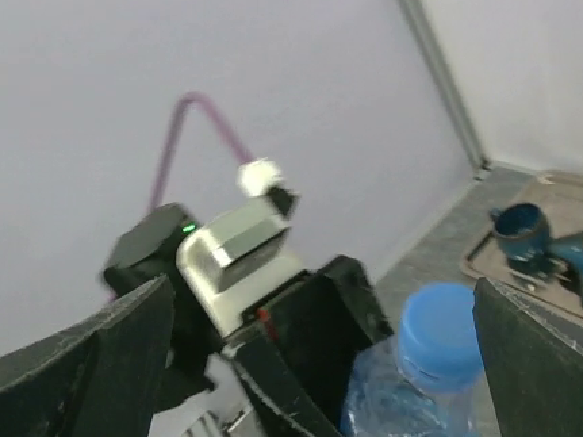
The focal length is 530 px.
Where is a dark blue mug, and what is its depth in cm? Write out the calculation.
Pixel: (520, 229)
Opposite edges: (515, 205), (528, 260)
Apparent size = sqrt((528 - 515)**2 + (260 - 205)**2) = 57 px
True size ~ 9.1 cm
Distance = focal length * true size / apparent size = 530 * 9.1 / 57 = 84.6 cm
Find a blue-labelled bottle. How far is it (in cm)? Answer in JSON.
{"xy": [409, 401], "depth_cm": 22.9}
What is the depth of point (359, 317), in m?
0.30
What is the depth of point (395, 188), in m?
1.03
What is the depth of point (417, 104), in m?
1.00
